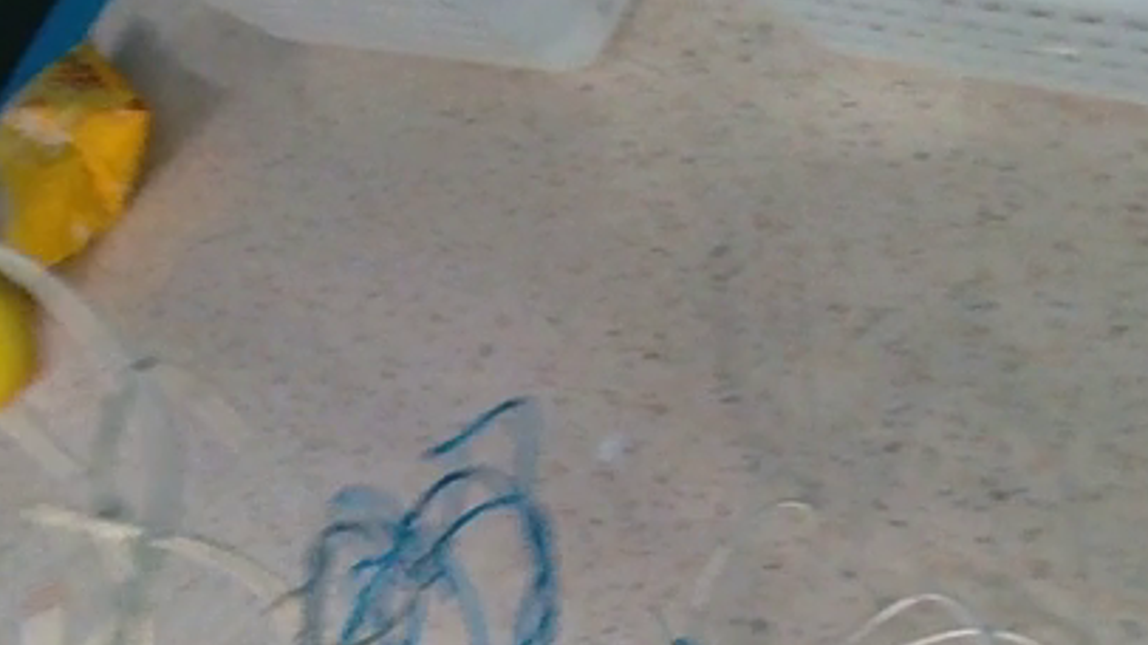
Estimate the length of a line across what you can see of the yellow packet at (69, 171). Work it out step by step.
Real span ≈ 7.5 cm
Endpoints: (5, 107), (115, 217)
Apparent span = sqrt((115 - 5)^2 + (217 - 107)^2) = 156 px
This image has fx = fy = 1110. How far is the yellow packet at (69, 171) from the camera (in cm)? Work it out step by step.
Depth = focal length * real span / apparent span = 1110 * 7.5 / 156 = 53.4 cm
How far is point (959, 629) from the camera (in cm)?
26.2
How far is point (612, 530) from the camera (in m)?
0.324
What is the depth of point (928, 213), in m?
0.309
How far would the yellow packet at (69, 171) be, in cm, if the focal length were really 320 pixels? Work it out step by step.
Depth = focal length * real span / apparent span = 320 * 7.5 / 156 = 15.4 cm
